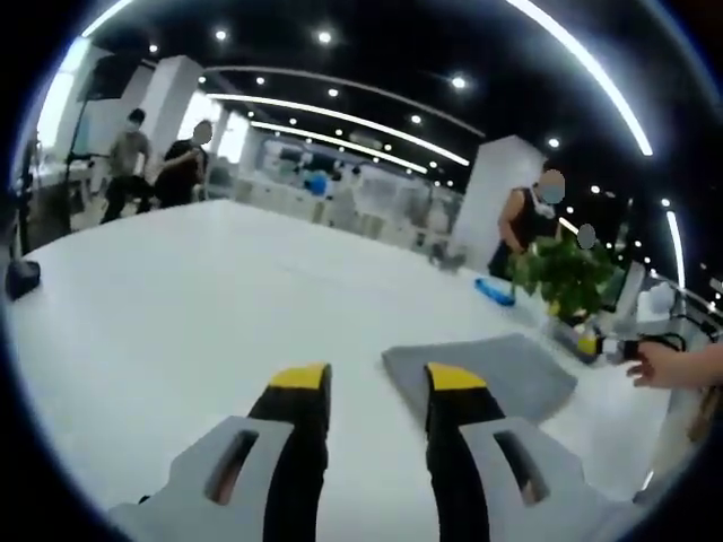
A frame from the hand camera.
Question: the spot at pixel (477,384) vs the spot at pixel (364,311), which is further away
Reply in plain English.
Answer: I think the spot at pixel (364,311).

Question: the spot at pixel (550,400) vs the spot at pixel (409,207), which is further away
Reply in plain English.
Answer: I think the spot at pixel (409,207).

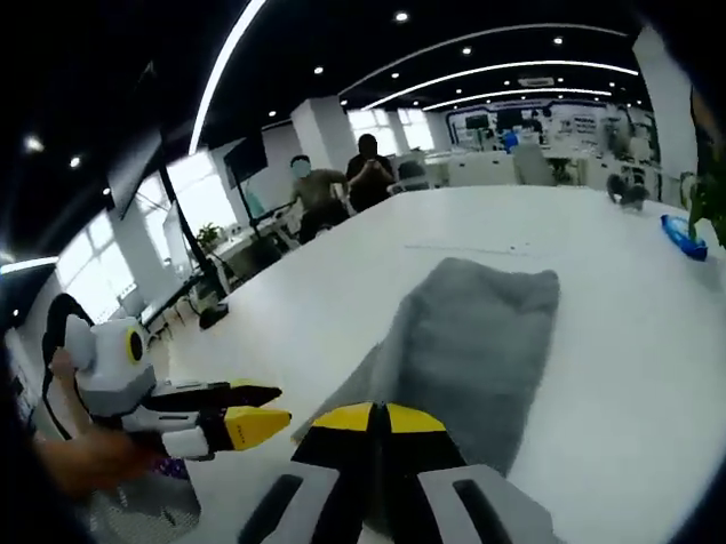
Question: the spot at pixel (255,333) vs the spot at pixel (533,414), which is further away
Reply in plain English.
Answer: I think the spot at pixel (255,333).

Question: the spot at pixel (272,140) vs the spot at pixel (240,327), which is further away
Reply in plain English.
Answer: I think the spot at pixel (272,140).

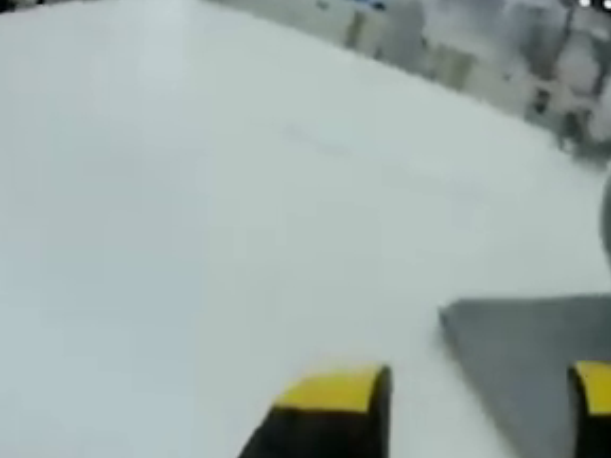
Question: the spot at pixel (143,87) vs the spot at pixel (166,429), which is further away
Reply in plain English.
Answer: I think the spot at pixel (143,87).

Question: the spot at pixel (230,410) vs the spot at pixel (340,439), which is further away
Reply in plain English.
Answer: I think the spot at pixel (230,410).

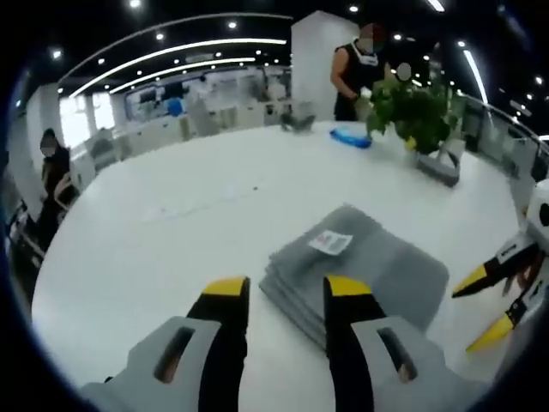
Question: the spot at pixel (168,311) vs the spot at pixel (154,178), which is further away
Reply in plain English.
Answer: I think the spot at pixel (154,178).

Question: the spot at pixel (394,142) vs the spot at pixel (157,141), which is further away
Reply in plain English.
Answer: I think the spot at pixel (157,141).

